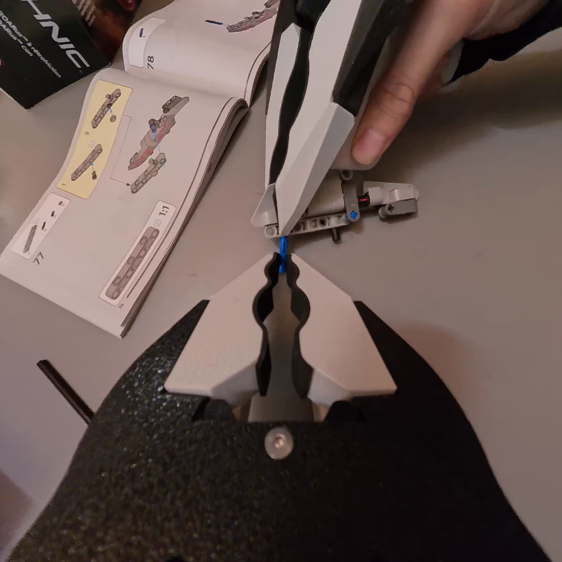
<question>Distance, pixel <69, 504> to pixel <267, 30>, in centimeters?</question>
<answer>30</answer>
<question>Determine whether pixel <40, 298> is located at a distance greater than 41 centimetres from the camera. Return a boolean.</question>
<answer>False</answer>
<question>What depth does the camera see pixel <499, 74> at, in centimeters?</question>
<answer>17</answer>
